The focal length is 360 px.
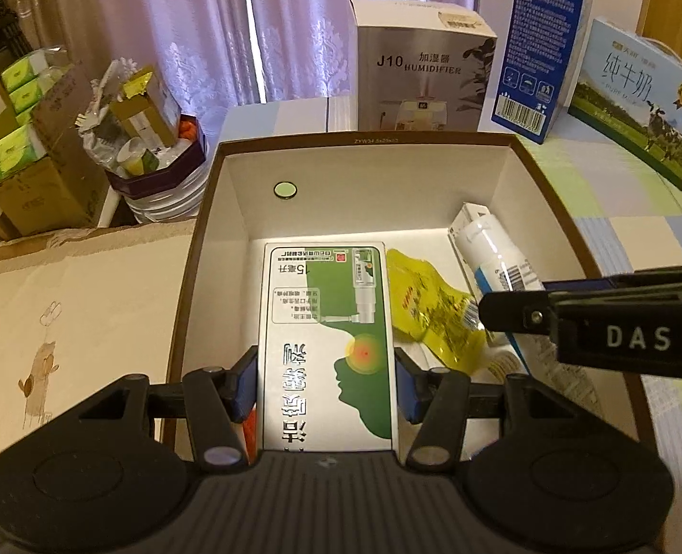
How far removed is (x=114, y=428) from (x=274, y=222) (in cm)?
27.4

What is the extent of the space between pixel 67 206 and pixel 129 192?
0.18 meters

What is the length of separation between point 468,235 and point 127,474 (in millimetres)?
305

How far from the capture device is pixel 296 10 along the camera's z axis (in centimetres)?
100.6

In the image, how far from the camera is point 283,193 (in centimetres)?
29.4

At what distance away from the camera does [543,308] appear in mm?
121

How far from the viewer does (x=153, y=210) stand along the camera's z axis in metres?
0.85

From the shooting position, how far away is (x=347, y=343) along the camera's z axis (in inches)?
5.29

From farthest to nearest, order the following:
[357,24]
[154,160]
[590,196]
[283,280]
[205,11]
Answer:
1. [205,11]
2. [154,160]
3. [590,196]
4. [357,24]
5. [283,280]

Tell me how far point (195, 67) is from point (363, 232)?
1.26 metres

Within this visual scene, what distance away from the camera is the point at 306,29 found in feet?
3.51

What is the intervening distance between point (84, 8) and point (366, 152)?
1455 mm

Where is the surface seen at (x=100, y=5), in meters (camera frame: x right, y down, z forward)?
(-0.894, -1.022, 0.798)

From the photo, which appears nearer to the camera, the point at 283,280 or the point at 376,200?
the point at 283,280

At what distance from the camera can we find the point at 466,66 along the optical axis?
10.84 inches

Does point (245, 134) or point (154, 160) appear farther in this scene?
point (154, 160)

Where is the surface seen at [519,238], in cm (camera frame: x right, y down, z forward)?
(15.0, -3.2, 27.1)

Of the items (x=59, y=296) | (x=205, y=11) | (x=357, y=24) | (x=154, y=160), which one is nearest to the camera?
(x=357, y=24)

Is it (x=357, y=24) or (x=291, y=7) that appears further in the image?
(x=291, y=7)

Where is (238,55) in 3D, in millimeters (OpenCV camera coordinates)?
(-379, -829, 1106)

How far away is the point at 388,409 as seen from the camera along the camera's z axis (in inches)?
4.84

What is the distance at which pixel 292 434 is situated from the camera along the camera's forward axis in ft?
0.39

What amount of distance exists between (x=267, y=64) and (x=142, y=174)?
0.71 metres
